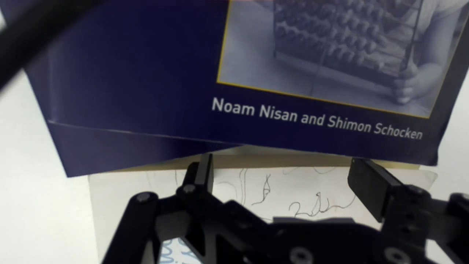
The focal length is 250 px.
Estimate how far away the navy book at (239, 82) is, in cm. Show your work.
Actual size ≈ 20.3 cm
Edge pixels: (49, 82), (462, 82)
Size in the image = 462 - 49 = 413 px
Distance = focal length * actual size / size in the image = 250 * 20.3 / 413 = 12.3 cm
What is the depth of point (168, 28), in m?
0.103
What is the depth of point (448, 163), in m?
0.224
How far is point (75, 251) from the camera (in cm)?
17.7
